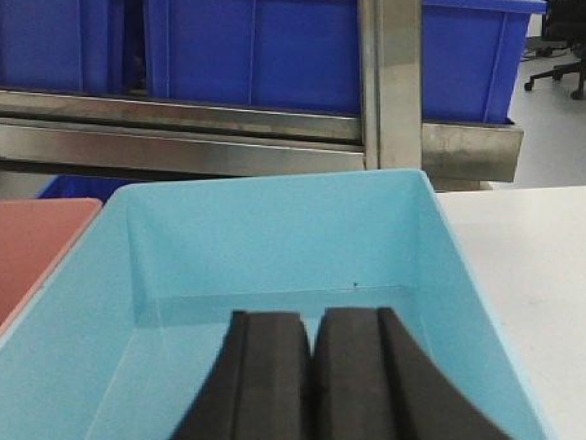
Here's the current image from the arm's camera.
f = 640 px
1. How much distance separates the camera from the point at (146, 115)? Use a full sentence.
From the lens, the point at (146, 115) is about 74.0 cm away.
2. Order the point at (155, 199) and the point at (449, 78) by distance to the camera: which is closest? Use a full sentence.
In the comparison between the point at (155, 199) and the point at (449, 78), the closer to the camera is the point at (155, 199).
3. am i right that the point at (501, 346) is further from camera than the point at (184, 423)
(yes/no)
yes
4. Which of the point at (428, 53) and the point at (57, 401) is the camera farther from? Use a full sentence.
Checking the point at (428, 53) against the point at (57, 401), the farther from the camera turns out to be the point at (428, 53).
